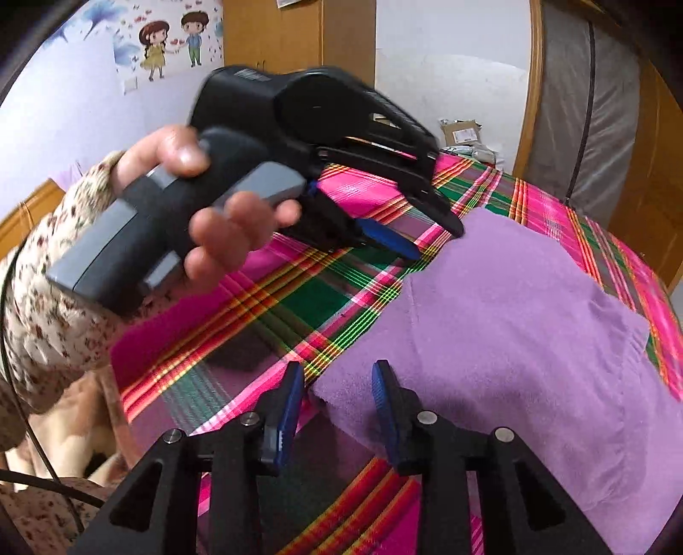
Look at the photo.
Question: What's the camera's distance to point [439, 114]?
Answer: The depth is 1.182 metres.

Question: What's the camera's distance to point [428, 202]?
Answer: The depth is 0.149 metres.

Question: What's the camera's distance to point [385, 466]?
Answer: The depth is 0.105 metres.

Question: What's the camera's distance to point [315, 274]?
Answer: The depth is 0.199 metres.

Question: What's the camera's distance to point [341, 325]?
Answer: The depth is 0.164 metres.

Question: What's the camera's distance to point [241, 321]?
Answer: The depth is 0.167 metres.

